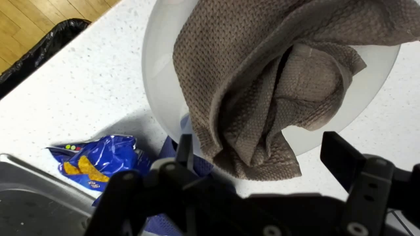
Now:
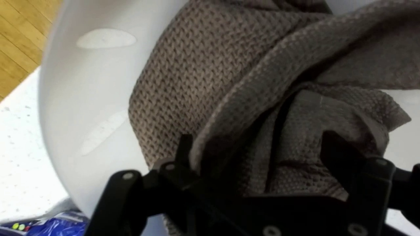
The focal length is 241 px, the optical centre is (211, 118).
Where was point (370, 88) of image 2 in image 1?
[343, 44]
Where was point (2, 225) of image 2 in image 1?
[56, 146]
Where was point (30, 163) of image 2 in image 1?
[84, 95]
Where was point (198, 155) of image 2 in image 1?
[225, 84]
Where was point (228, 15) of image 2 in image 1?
out of view
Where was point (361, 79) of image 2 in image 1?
[336, 39]
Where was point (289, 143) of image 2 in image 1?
[283, 83]
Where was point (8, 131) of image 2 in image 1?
[71, 68]
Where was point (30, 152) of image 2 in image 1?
[85, 86]
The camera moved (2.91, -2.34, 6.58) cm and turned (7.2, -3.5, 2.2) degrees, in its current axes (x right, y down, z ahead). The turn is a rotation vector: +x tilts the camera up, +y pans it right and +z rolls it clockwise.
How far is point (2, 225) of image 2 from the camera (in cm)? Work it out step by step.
Match in image 1: (56, 146)
Lens distortion: small
Corrected for the turn = (56, 146) rotated by (-7.2, 3.5, -2.2) degrees = (74, 181)
Disparity in x = 74 − 2 = 72 px
Pixels from centre = 74 − 211 = -137 px
Depth = (focal length × move right − pixels from centre × move ahead) ÷ disparity = (241 × 2.91 − (-137) × 6.58) ÷ 72 = (701.31 − (-901.46)) ÷ 72 = 1602.77 ÷ 72 = 22.3 cm
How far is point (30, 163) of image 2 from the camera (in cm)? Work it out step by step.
Match in image 1: (84, 95)
Lens distortion: small
Corrected for the turn = (84, 95) rotated by (-7.2, 3.5, -2.2) degrees = (102, 130)
Disparity in x = 102 − 30 = 72 px
Pixels from centre = 102 − 211 = -109 px
Depth = (focal length × move right − pixels from centre × move ahead) ÷ disparity = (241 × 2.91 − (-109) × 6.58) ÷ 72 = (701.31 − (-717.22)) ÷ 72 = 1418.53 ÷ 72 = 19.7 cm
